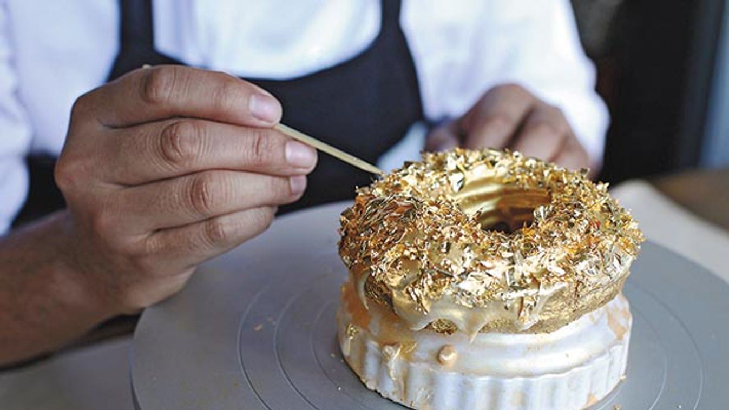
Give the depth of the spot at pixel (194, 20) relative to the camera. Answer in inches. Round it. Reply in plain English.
The spot at pixel (194, 20) lies at roughly 22 in from the camera.

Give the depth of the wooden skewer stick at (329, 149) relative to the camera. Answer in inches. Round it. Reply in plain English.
The wooden skewer stick at (329, 149) lies at roughly 17 in from the camera.

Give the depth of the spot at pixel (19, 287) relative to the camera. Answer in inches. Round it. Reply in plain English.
The spot at pixel (19, 287) lies at roughly 20 in from the camera.

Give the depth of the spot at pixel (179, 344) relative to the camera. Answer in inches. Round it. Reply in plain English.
The spot at pixel (179, 344) lies at roughly 17 in from the camera.

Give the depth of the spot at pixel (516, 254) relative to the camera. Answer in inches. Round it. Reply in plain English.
The spot at pixel (516, 254) lies at roughly 15 in from the camera.

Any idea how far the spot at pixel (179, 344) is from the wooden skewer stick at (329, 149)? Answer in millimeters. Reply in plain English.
The spot at pixel (179, 344) and the wooden skewer stick at (329, 149) sit about 84 mm from each other.

